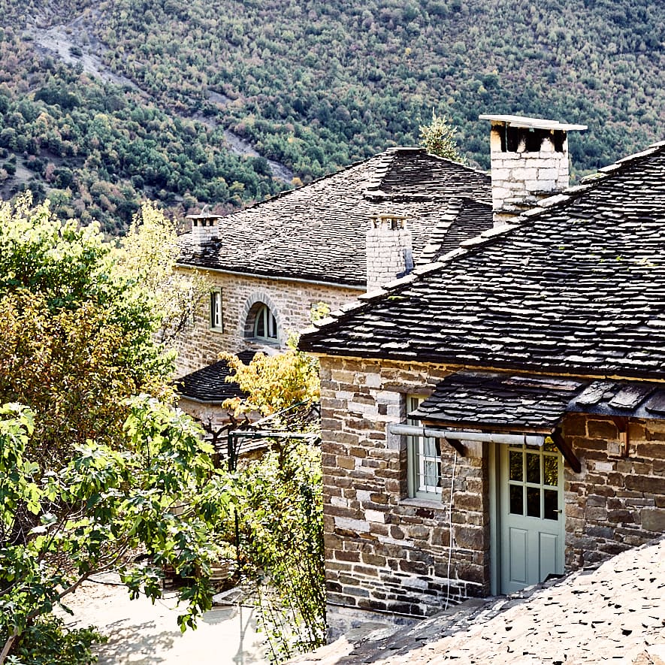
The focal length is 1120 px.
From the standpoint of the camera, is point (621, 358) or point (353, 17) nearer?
point (621, 358)

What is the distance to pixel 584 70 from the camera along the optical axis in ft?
202

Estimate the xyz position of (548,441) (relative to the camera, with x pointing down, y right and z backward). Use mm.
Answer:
(1100, 2177, -11281)

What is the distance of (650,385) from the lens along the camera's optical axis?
1034cm

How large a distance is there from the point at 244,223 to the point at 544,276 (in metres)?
21.0

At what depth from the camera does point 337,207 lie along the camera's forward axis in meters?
29.8

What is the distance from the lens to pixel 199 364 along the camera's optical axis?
31156mm

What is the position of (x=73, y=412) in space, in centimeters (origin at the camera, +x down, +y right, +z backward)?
(107, -348, -1498)

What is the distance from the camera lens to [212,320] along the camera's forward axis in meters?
30.1

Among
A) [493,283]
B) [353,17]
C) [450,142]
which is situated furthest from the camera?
[353,17]

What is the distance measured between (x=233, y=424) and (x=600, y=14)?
55.1 m

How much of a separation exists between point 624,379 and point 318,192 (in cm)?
2243

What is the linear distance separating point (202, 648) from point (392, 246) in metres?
6.37

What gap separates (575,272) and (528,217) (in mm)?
1798

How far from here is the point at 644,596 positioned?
7812mm

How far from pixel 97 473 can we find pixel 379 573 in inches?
154

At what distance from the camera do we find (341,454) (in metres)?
12.6

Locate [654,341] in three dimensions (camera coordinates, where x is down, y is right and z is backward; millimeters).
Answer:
(85, 3034, -10539)

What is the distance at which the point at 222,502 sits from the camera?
10688mm

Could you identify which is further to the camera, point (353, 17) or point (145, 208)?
point (353, 17)

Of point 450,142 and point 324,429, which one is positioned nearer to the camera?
point 324,429

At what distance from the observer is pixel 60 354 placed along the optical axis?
49.6 ft

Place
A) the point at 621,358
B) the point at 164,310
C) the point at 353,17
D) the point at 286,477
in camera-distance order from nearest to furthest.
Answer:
the point at 621,358 → the point at 286,477 → the point at 164,310 → the point at 353,17
